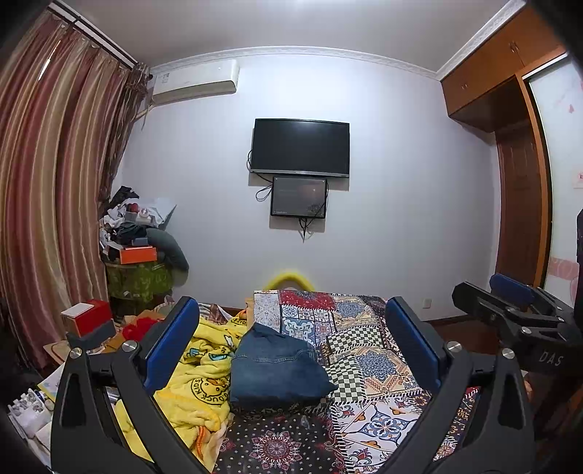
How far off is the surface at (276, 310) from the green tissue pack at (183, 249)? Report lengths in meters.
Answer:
No green tissue pack in view, so I can't say.
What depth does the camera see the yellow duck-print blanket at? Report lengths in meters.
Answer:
0.48 m
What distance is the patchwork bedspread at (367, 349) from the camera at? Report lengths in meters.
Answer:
0.62 m
